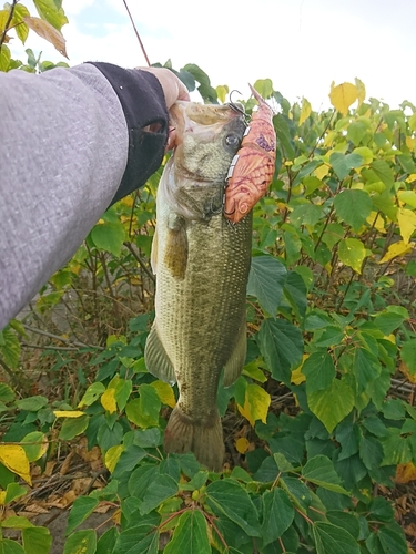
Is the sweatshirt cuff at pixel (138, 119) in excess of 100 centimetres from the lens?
no
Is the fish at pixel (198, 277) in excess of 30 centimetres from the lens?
yes
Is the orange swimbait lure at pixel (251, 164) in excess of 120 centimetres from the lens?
no
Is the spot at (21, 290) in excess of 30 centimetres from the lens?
yes
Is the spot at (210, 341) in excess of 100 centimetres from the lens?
no
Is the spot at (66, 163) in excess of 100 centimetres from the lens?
no
